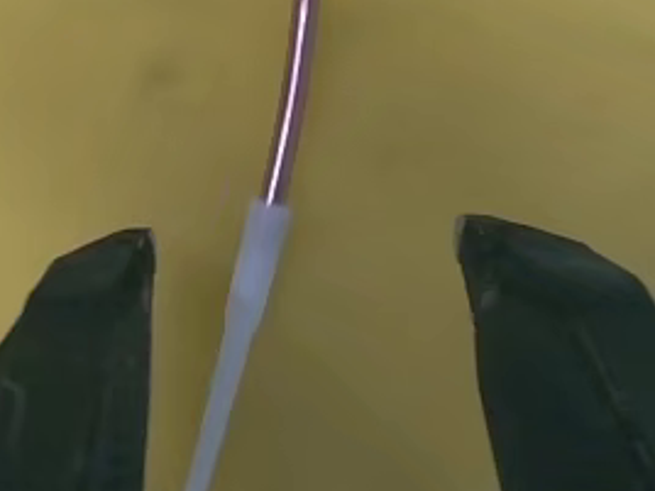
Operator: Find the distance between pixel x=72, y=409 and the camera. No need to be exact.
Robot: around 3 inches
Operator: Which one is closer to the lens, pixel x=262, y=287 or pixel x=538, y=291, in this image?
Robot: pixel x=538, y=291
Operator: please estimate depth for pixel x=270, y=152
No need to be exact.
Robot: around 5 inches
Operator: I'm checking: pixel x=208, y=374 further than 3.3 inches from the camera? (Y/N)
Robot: Y
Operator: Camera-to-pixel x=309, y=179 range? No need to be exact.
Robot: around 5 inches
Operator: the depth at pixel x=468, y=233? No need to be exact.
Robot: around 4 inches
